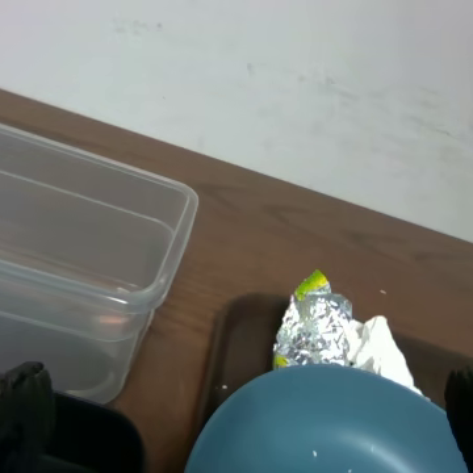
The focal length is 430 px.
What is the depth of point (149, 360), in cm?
29.3
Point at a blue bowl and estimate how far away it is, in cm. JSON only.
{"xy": [323, 418], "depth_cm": 27.5}
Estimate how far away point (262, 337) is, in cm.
34.3
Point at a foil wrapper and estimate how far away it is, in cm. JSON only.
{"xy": [313, 335], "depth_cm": 31.9}
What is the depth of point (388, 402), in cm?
27.1
